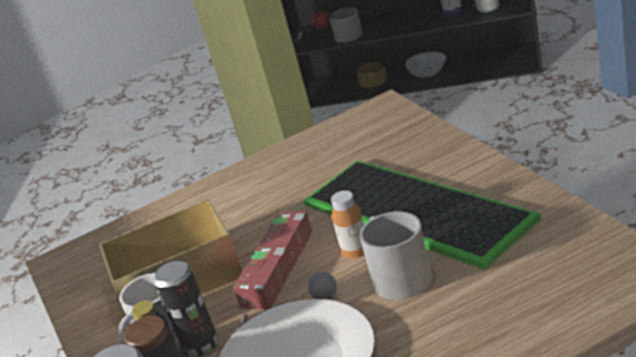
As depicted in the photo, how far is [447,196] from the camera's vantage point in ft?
4.81

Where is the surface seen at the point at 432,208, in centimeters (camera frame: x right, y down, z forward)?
(17.0, 4.4, 144.6)

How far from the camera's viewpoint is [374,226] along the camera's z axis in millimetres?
1333

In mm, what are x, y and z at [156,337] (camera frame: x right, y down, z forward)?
(-202, 200, 1191)

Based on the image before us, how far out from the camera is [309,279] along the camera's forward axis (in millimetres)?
1342

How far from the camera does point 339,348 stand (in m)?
1.25

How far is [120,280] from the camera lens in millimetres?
1367

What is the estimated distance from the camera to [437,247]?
136.8 cm

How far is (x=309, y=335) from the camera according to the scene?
4.212 feet

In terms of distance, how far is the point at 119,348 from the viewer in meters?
1.18

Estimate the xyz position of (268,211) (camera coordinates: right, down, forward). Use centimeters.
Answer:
(-8.1, 5.5, 157.9)

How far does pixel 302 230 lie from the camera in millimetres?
1464
